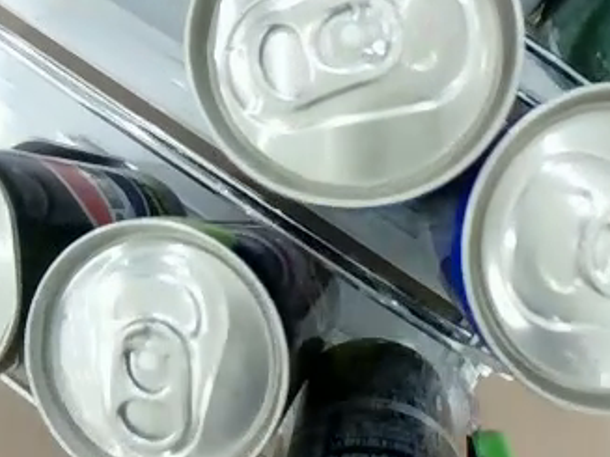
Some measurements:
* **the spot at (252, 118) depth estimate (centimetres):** 10.2
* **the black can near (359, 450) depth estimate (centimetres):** 12.5
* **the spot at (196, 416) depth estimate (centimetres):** 12.1
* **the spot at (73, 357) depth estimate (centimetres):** 12.4
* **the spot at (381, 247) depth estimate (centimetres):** 23.6
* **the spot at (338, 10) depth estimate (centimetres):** 10.1
